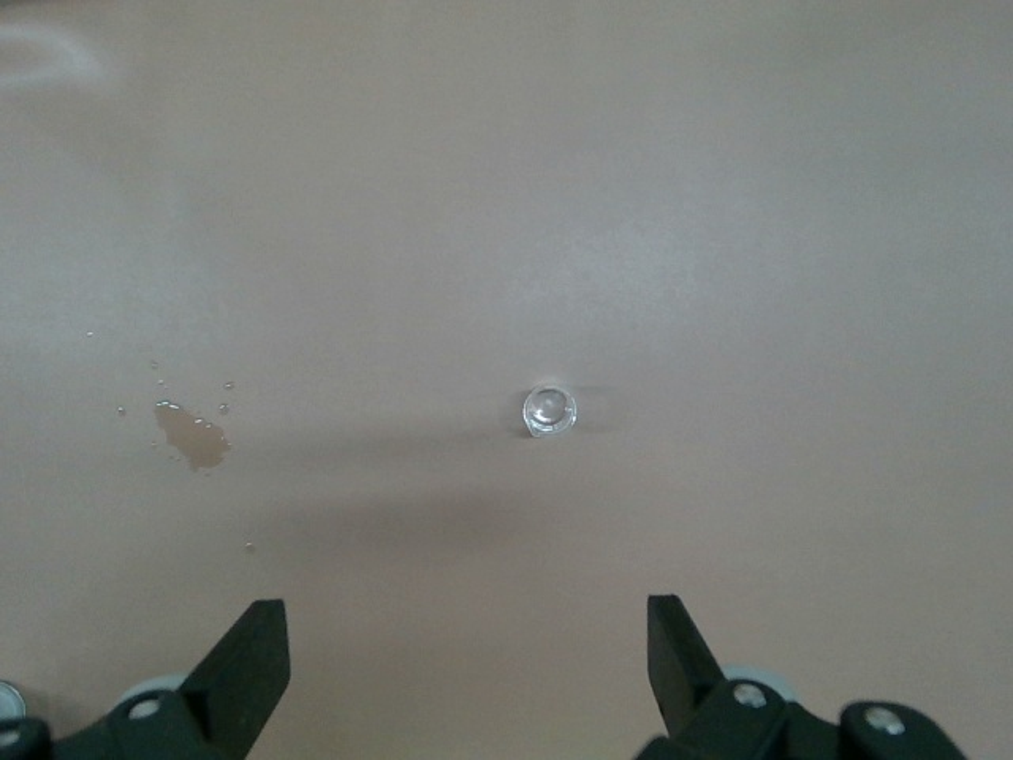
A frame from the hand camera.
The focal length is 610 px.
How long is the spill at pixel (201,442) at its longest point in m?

About 0.092 meters

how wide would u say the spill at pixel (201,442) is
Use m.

About 0.046 meters

